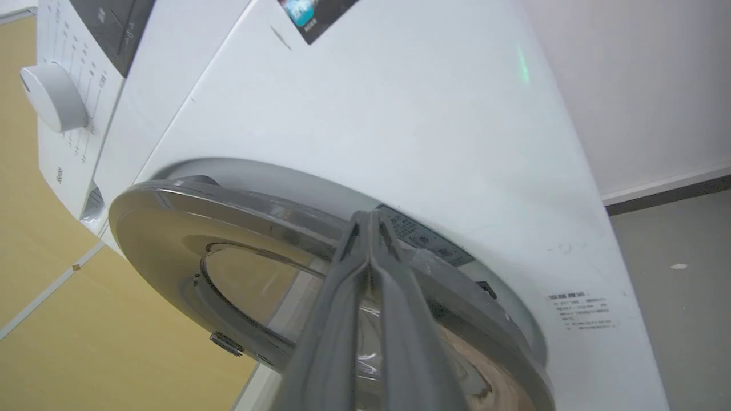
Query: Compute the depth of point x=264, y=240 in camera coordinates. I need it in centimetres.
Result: ~15.3 centimetres
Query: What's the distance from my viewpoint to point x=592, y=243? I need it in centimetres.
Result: ~14.1 centimetres
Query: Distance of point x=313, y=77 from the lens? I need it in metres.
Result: ~0.134 metres
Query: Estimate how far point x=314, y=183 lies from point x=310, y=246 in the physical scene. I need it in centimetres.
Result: ~5.3 centimetres
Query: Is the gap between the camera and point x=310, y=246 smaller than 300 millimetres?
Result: yes
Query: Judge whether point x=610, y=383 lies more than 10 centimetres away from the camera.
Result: yes
